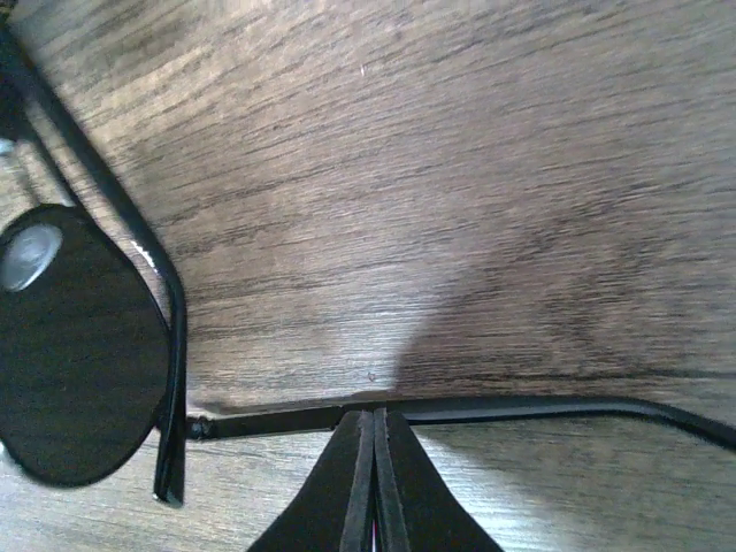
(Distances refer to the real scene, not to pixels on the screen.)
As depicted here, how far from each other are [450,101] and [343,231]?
0.04m

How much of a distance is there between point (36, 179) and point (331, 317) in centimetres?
11.8

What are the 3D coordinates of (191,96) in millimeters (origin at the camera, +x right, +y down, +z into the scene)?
(-44, -46, 113)

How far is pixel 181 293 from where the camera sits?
0.415 ft

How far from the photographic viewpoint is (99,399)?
0.13 meters

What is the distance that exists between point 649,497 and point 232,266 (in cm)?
10.3

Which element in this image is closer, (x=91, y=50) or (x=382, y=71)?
(x=382, y=71)

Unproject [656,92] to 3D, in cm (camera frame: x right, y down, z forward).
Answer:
(4.7, -3.0, 7.2)

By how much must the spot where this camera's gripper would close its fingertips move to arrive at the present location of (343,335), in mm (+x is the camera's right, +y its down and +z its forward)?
(-7, -20, 10)

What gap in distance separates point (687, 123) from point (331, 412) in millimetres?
92

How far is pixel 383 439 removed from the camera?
0.267ft

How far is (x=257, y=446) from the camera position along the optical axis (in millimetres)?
124

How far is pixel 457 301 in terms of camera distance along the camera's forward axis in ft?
0.30

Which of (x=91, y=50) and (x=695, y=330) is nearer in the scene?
(x=695, y=330)

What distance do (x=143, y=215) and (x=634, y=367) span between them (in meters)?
0.13

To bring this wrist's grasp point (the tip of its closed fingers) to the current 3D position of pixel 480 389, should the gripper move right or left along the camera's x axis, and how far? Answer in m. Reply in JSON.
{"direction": "right", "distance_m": 0.022}

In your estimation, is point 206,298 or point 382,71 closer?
point 382,71

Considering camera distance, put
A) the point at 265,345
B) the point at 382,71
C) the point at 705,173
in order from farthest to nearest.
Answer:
the point at 265,345
the point at 382,71
the point at 705,173

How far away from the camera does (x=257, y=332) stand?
117 mm

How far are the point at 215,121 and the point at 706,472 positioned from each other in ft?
0.41

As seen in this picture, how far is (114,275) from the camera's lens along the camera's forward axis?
0.439 ft

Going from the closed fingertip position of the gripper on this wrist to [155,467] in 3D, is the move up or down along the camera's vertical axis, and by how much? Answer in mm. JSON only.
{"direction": "down", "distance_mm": 25}

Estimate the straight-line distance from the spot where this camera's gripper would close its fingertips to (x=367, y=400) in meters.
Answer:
0.01

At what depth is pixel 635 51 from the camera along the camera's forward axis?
0.235 ft

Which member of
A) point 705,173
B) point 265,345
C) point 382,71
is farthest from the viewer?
point 265,345

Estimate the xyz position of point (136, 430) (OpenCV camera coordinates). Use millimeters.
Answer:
(-66, 44, 128)

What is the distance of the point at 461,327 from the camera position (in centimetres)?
9.3
